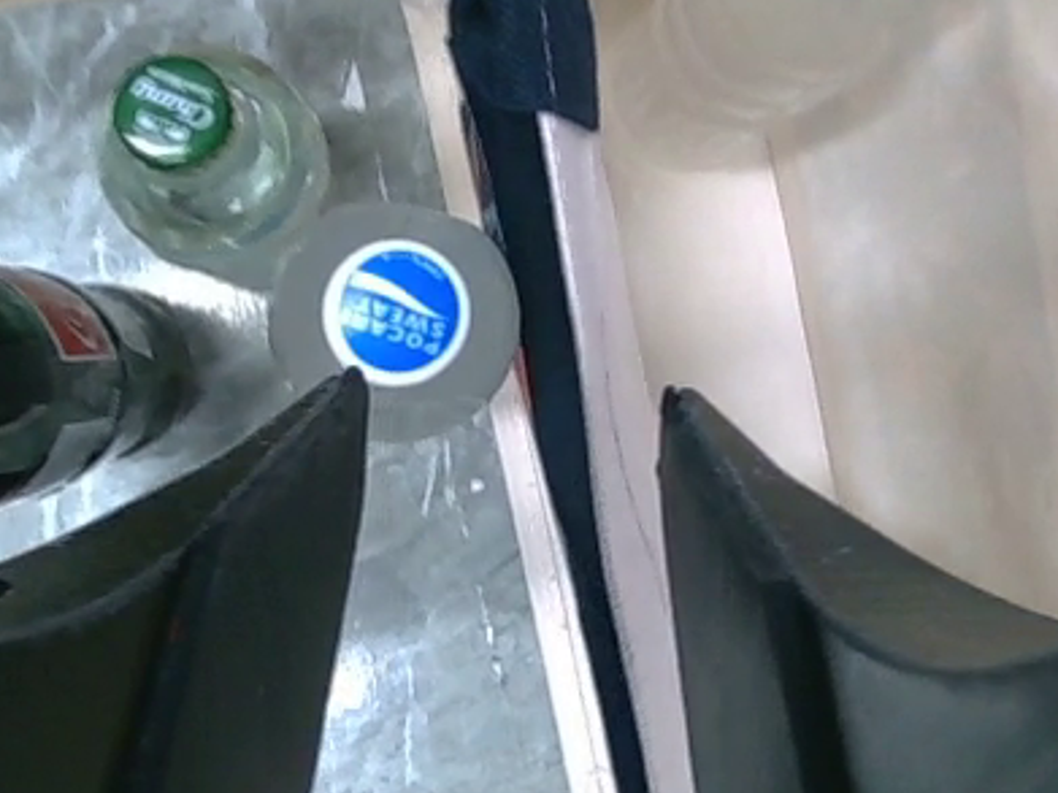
The true width of the green cap is 1.1 inches.
From the viewpoint of this photo, the green cap is 9.6 inches away.
